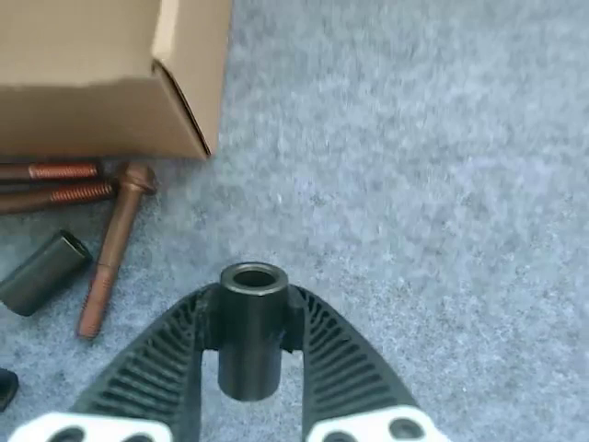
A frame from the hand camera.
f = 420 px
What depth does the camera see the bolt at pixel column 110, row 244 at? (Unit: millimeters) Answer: 173 millimeters
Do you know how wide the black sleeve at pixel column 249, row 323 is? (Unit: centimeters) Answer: 1.9 centimeters
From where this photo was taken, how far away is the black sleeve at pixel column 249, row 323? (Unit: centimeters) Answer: 11.0 centimeters
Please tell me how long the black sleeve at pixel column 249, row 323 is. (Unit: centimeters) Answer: 3.8 centimeters
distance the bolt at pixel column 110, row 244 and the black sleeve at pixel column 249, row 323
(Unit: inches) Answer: 3.5 inches
